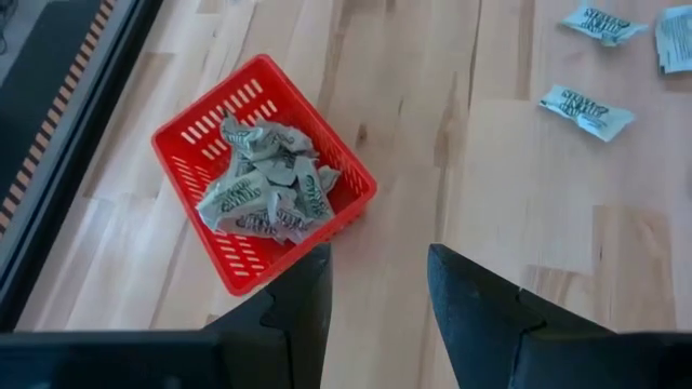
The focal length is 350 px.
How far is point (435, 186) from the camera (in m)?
0.26
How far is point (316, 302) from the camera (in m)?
0.08
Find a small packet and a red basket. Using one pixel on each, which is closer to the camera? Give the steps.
Small packet: pixel (601, 119), depth ~ 24.2 cm
Red basket: pixel (257, 93), depth ~ 28.9 cm
Depths: 24.2 < 28.9
Closer: small packet
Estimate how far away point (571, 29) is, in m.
0.28
